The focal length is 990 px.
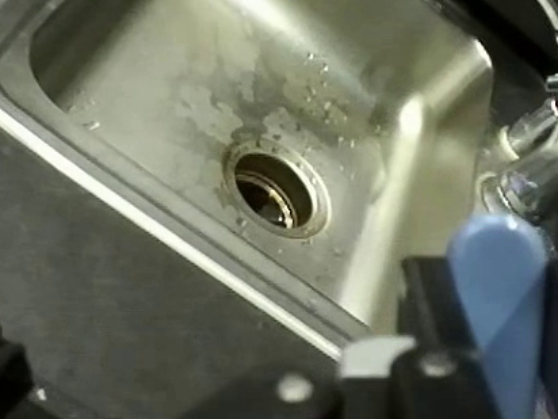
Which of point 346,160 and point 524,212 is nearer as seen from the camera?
point 524,212

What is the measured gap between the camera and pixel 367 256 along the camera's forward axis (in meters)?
0.919

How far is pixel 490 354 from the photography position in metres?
0.158

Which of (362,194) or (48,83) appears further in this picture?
(362,194)

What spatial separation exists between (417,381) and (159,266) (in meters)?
0.496

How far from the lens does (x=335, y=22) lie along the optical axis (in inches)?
42.30

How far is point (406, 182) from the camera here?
1.009 m

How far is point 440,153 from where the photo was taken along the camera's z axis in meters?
1.020

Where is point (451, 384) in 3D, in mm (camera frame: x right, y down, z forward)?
(21, 22, 122)

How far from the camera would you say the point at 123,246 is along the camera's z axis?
60.3cm

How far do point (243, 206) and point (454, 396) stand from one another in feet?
2.509

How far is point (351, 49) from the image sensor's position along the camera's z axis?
108.5cm

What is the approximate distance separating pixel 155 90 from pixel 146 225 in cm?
30.9

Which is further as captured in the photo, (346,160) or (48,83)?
(346,160)

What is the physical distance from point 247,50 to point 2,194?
48.7cm

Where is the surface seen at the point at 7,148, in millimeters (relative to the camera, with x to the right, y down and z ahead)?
(-160, -36, 597)

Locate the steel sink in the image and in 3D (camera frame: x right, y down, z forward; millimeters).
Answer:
(138, 58), at (-127, -137, 916)

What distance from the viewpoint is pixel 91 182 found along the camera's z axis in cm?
61.5
